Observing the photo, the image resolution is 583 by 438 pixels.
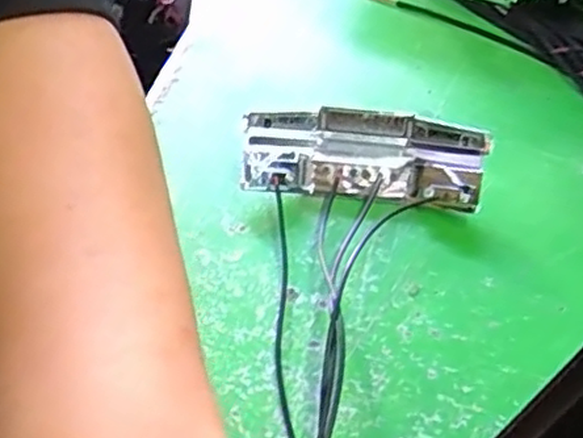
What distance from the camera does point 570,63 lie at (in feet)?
1.222

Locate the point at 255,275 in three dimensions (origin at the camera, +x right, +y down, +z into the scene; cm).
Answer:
(-1.4, 2.2, 28.9)

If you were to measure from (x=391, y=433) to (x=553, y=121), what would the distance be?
0.182 metres

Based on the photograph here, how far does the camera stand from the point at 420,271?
288 millimetres

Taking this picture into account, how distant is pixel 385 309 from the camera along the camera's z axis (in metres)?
0.275

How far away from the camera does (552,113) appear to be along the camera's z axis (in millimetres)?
357

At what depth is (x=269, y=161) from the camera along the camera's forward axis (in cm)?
31.0

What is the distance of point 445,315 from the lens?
0.275 meters

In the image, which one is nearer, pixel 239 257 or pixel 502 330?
pixel 502 330

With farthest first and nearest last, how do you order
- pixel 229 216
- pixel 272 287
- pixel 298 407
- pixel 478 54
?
pixel 478 54, pixel 229 216, pixel 272 287, pixel 298 407

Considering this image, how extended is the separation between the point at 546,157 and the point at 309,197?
0.355 feet

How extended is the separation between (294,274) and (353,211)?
0.134ft

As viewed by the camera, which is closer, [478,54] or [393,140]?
[393,140]

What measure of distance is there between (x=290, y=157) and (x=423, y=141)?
0.182ft

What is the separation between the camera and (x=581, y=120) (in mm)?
352

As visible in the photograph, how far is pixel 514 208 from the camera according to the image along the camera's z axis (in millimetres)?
311

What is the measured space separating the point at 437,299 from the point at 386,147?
0.072 metres

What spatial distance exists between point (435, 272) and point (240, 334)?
7.8 centimetres

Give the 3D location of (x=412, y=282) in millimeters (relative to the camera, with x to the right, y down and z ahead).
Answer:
(45, 24, 283)

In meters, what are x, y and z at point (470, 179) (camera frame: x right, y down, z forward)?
(0.071, -0.015, 0.298)

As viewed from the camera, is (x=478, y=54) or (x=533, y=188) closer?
(x=533, y=188)

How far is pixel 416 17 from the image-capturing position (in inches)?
16.32

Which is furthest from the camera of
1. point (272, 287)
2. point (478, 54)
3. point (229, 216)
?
point (478, 54)
